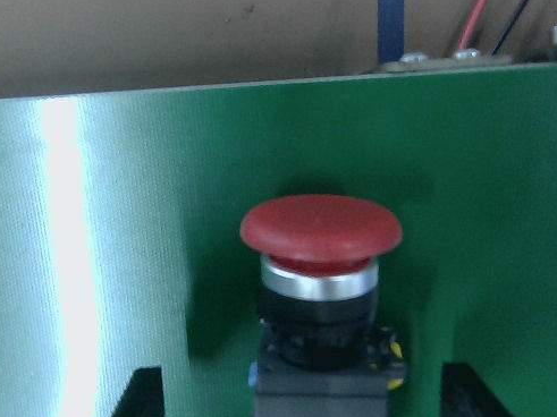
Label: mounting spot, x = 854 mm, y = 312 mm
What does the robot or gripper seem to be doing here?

It seems to be approaching a mushroom-shaped push button, perhaps to press it.

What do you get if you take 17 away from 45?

28

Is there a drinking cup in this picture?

No, there is no drinking cup in view.

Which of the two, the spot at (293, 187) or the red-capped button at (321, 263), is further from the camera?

The spot at (293, 187).

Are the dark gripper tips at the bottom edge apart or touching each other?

They are apart, with a gap between them.

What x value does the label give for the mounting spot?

854 mm

